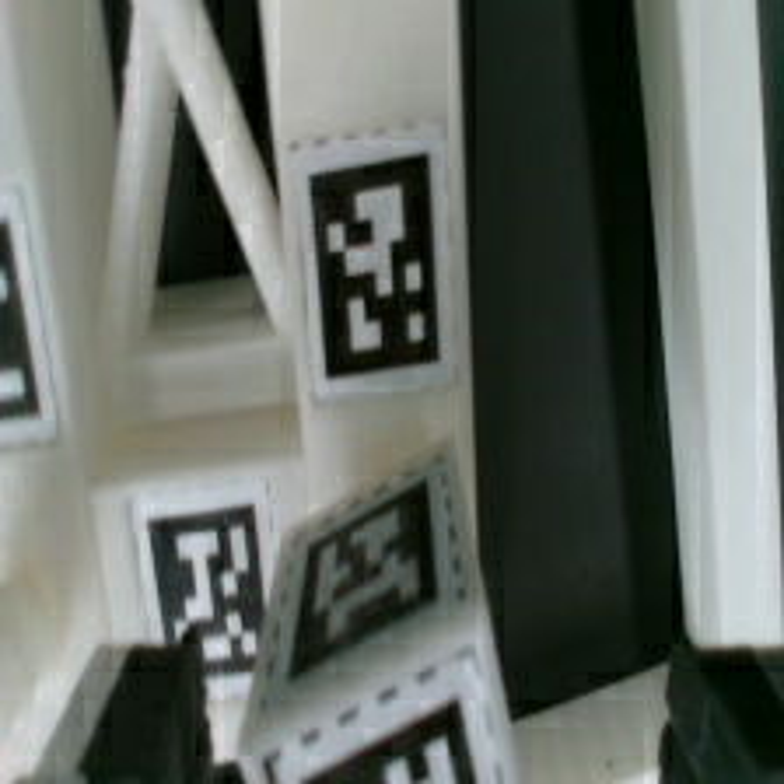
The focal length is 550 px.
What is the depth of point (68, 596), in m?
0.108
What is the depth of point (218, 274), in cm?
19.1
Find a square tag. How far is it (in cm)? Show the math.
Location: (372, 232)
Endpoints: (305, 269), (445, 257)
Size in the image = √((445 - 305)² + (269 - 257)²) = 141 px
Physical size ≈ 2.4 cm
Depth = focal length × physical size / size in the image = 550 × 2.4 / 141 = 9.4 cm
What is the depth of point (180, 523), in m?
0.105
